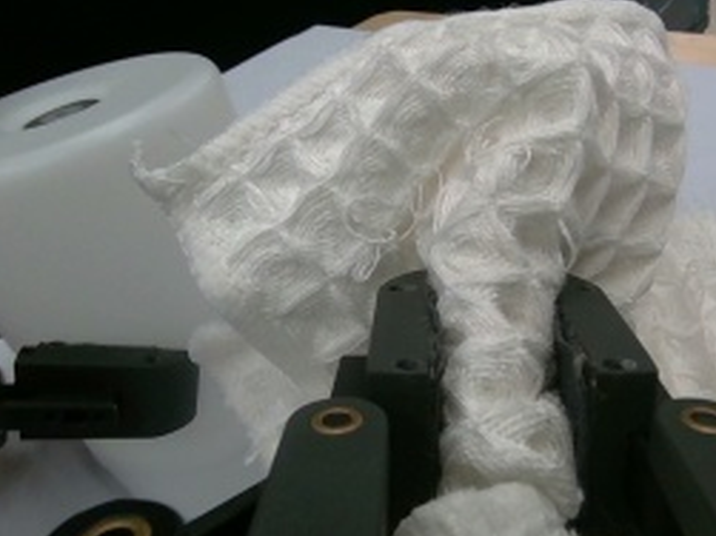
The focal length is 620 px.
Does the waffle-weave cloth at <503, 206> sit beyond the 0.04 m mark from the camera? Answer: Yes.
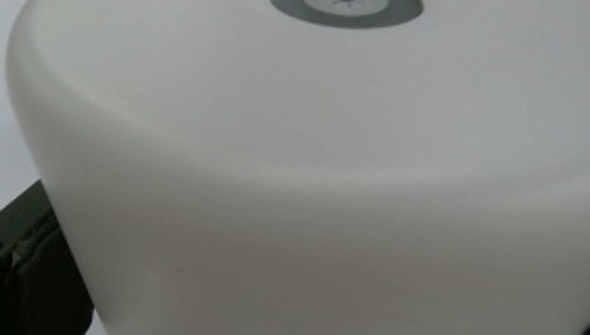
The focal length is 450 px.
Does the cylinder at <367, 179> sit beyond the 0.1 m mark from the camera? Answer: No.
